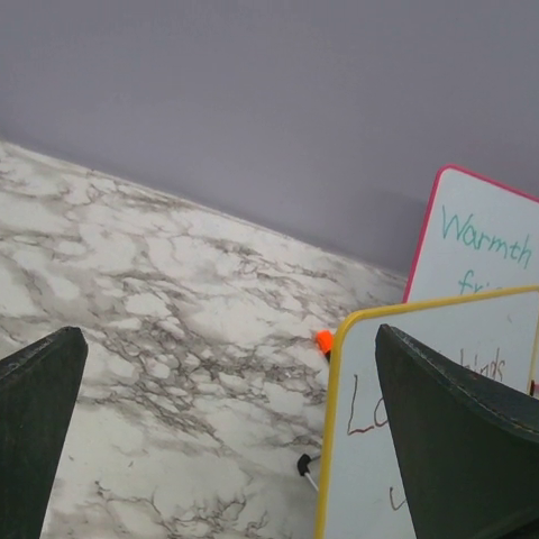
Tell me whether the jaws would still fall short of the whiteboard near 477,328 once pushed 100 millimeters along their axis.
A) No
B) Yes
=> B) Yes
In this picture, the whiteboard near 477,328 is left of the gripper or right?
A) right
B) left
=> A) right
